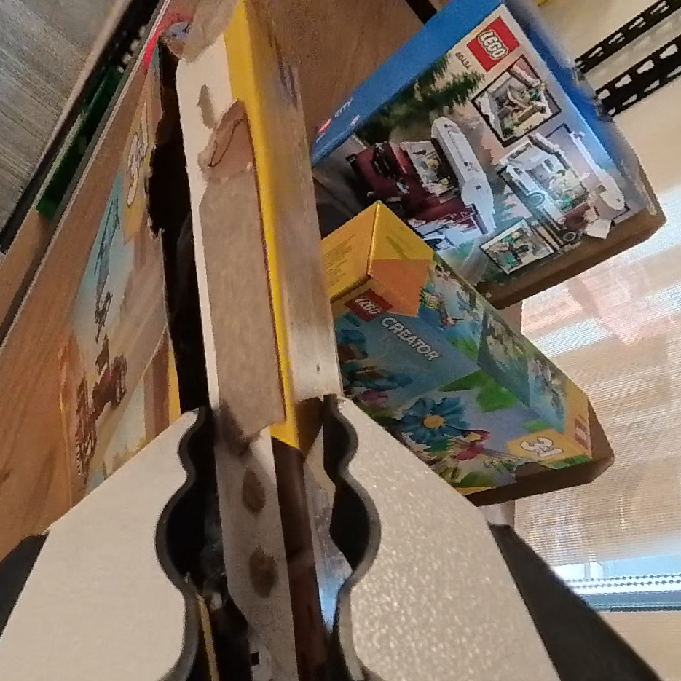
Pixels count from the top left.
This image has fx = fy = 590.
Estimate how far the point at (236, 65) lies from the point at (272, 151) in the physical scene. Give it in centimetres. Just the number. 2.5
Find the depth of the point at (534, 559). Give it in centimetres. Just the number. 8.7
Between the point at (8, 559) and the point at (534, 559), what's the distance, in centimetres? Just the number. 8.0
